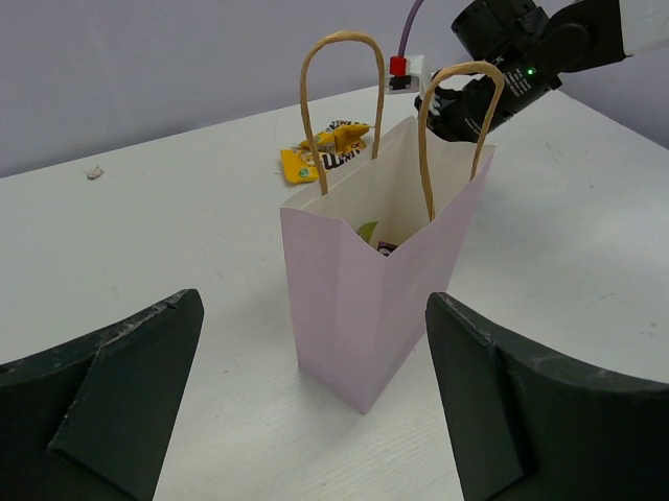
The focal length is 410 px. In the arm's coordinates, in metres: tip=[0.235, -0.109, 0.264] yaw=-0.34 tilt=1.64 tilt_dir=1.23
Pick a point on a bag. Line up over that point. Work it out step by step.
Bag: pixel (359, 300)
Spot straight below the gripper: (313, 488)
Gap right in the picture: about 0.028 m
Gap up in the picture: about 0.069 m
Picture right, in the arm's axes = (cos(yaw), sin(yaw)) = (cos(-0.34), sin(-0.34)) = (0.943, -0.333)
Picture up, in the arm's axes = (-sin(yaw), cos(yaw)) = (0.333, 0.943)
Move = gap right * picture right + gap up * picture up = 0.028 * (0.943, -0.333) + 0.069 * (0.333, 0.943) = (0.049, 0.056) m
New position = tip + move = (0.235, -0.109) + (0.049, 0.056) = (0.284, -0.053) m
Length of the move = sqrt(0.049^2 + 0.056^2) = 0.074 m
Lined up before moving (within 0.02 m)? 0.074 >= 0.02, so no
